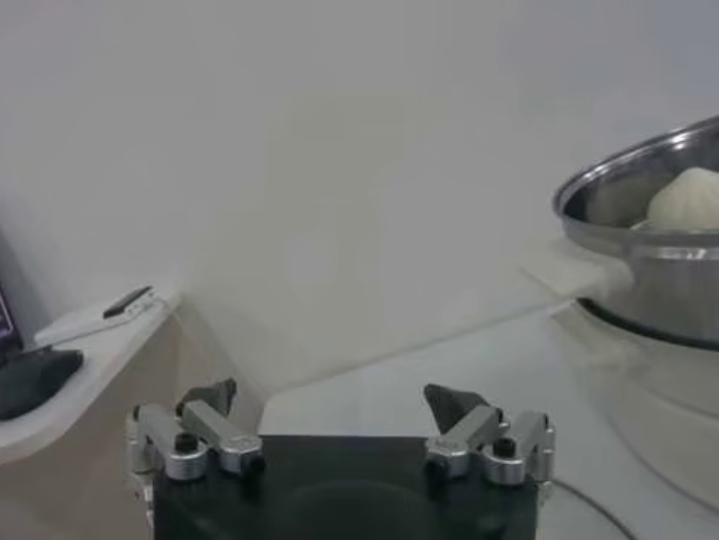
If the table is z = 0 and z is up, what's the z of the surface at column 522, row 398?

0.000 m

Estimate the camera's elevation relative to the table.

0.357 m

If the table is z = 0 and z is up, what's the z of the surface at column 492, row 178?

0.193 m

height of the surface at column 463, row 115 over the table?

0.282 m

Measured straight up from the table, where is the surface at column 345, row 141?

0.308 m

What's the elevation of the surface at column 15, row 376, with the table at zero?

0.244 m

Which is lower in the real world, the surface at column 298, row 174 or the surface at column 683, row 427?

the surface at column 683, row 427

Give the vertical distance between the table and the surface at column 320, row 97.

0.372 m

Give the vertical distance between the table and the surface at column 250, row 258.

0.207 m

